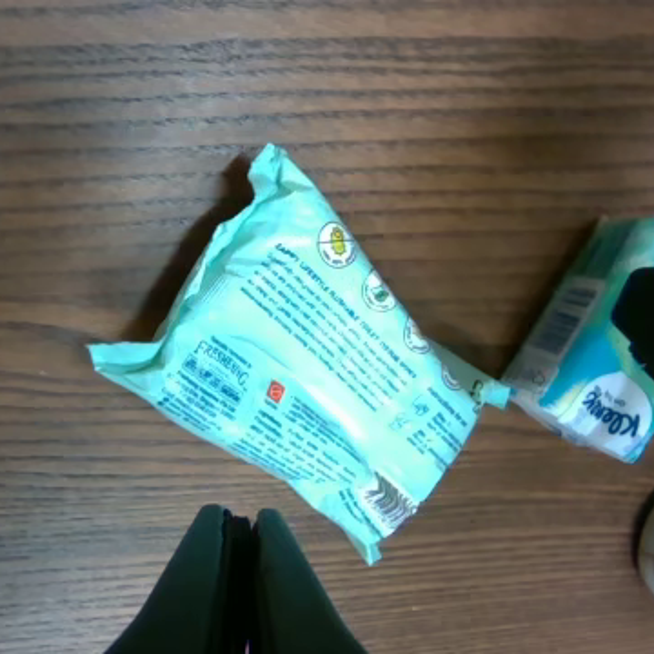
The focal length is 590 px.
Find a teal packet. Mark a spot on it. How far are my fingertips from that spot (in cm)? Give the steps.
Where the fingertips would meet: pixel (234, 537), depth ≈ 9.5 cm
Teal packet: pixel (293, 366), depth ≈ 17.1 cm
Forward = object depth - fingertip depth = 17.1 - 9.5 = 7.6 cm
Right of the fingertips ≈ 1.6 cm
Down from the fingertips ≈ -2.3 cm
Straight-line distance = √(forward² + right² + down²) = √(7.6² + 1.6² + (-2.3)²) = 8.1 cm
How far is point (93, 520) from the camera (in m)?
0.19
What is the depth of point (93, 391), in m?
0.18
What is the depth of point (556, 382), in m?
0.20
